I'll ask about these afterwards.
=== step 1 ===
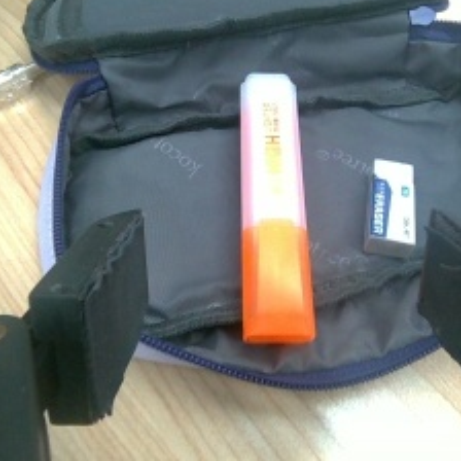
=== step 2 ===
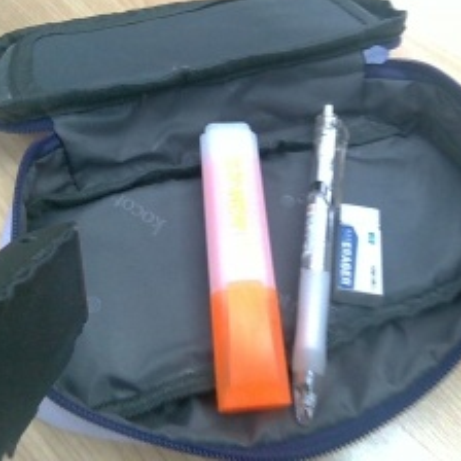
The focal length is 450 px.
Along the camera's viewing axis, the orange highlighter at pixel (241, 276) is 163 millimeters out.
